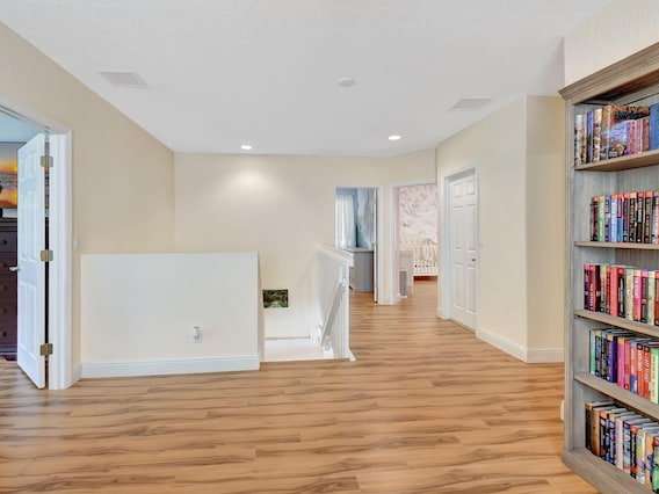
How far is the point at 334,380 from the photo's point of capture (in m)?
3.12

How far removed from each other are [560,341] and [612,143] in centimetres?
247

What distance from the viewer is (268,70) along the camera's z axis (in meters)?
2.91

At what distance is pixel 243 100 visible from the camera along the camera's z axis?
3554 millimetres

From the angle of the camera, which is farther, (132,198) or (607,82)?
(132,198)

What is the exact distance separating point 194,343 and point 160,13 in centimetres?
252

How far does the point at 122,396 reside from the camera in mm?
2776

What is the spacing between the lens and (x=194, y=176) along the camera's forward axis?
586 cm

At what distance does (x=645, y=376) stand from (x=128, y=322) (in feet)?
11.5

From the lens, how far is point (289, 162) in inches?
240

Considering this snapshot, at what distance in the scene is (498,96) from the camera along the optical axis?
141 inches

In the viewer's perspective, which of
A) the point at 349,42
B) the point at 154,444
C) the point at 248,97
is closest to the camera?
the point at 154,444

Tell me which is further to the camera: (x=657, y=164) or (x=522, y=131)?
(x=522, y=131)

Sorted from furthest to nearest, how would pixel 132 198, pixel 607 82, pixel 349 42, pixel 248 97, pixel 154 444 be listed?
pixel 132 198, pixel 248 97, pixel 349 42, pixel 154 444, pixel 607 82

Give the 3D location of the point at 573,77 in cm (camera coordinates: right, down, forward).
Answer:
(156, -109, 245)

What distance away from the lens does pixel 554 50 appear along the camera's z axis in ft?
8.87

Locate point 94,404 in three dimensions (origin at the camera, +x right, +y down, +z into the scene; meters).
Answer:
(-1.70, 1.14, 2.63)

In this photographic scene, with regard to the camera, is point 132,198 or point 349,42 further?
point 132,198

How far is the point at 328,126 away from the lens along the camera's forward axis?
4.48 metres

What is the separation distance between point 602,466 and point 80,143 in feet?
13.5

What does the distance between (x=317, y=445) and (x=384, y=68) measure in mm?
2699

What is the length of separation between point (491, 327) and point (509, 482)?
2510mm

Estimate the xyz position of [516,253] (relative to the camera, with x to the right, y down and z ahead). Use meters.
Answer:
(1.84, 0.06, 3.74)
